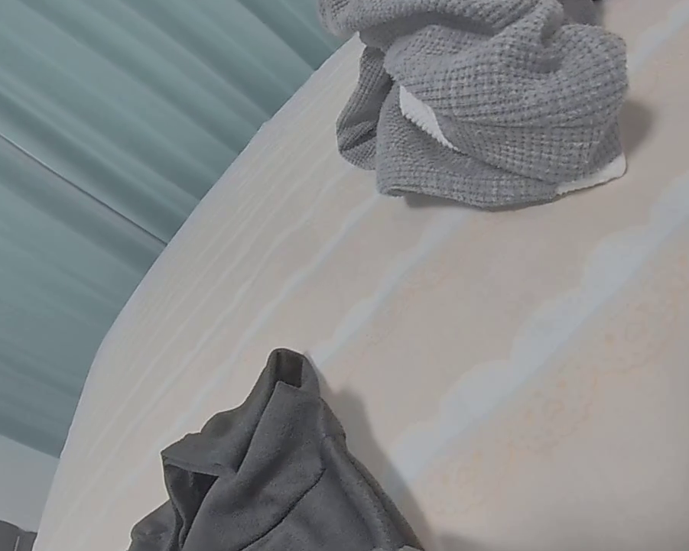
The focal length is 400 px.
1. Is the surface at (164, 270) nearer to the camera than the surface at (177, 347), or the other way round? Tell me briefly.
The surface at (177, 347) is closest.
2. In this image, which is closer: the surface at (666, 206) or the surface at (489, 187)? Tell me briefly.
I'd say the surface at (666, 206).
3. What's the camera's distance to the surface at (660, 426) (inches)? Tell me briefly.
Estimated at 2.6 inches.
